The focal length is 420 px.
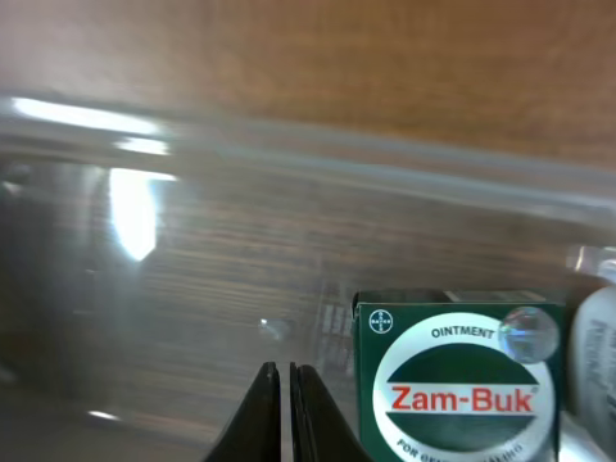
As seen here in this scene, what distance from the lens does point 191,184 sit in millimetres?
174

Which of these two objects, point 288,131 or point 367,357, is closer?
point 367,357

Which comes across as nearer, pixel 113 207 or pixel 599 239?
pixel 599 239

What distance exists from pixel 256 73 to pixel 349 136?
0.152 ft

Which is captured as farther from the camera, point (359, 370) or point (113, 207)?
point (113, 207)

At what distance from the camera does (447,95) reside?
160mm

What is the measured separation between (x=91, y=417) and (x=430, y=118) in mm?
197

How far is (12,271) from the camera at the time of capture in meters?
0.19

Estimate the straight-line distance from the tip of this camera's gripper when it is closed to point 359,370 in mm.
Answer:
51

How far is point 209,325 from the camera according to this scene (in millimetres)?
177

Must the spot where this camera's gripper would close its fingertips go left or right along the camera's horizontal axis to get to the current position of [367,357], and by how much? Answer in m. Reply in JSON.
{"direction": "right", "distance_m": 0.023}

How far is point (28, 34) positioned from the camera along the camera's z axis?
179 mm

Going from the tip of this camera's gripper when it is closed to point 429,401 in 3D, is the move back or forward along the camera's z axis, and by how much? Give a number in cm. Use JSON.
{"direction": "forward", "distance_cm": 4.3}

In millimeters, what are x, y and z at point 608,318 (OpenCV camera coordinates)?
(96, 28, 134)

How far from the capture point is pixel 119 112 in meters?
0.18

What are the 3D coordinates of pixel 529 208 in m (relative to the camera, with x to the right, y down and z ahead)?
(0.084, -0.009, 0.159)

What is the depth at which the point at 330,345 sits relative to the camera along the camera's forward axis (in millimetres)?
171

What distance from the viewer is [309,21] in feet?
0.54

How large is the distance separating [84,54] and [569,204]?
0.680 feet

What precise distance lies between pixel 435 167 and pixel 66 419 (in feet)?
0.65

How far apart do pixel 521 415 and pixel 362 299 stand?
2.45 inches

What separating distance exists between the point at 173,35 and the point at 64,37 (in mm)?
51

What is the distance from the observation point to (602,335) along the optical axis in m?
0.13

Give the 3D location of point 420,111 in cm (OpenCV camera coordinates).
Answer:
(4.3, -4.6, 16.2)

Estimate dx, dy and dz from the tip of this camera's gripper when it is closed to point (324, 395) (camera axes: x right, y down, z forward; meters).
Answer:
(0.006, -0.005, -0.020)
